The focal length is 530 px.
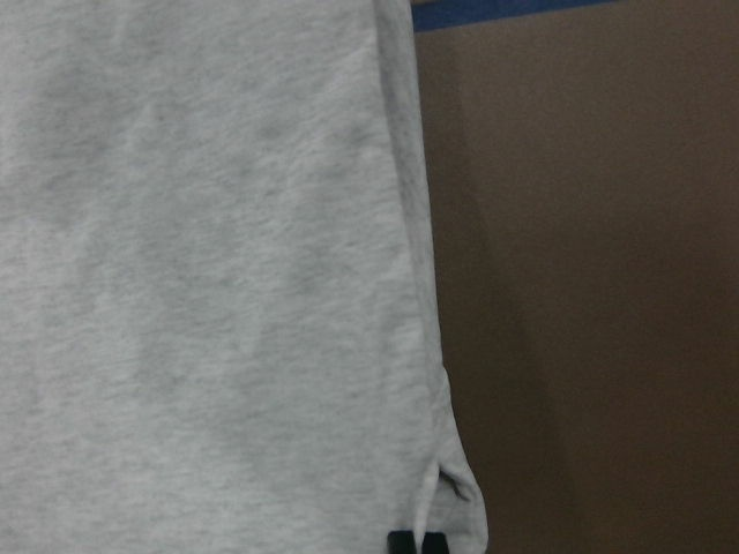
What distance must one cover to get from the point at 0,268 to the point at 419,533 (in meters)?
0.177

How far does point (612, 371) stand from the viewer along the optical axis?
0.181 meters

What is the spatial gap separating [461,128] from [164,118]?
108 millimetres

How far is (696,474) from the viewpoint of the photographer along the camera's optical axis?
17.8 cm

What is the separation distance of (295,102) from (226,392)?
10.5cm

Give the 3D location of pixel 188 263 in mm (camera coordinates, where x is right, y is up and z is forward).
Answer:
(-66, 4, 192)

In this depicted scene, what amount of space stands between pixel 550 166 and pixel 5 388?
214 millimetres

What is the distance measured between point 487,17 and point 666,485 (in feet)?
0.565

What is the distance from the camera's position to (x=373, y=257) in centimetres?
18.0

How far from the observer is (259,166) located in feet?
0.619

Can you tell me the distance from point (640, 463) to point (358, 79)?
0.530 ft

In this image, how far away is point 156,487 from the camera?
7.39 inches

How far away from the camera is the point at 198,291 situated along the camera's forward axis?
0.629ft

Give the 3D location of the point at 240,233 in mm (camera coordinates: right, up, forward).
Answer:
(-46, 15, 189)

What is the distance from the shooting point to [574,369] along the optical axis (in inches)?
7.19

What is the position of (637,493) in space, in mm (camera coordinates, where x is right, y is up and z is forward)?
(90, -74, 179)

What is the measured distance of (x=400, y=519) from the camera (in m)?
0.169

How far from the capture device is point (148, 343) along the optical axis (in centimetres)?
19.3
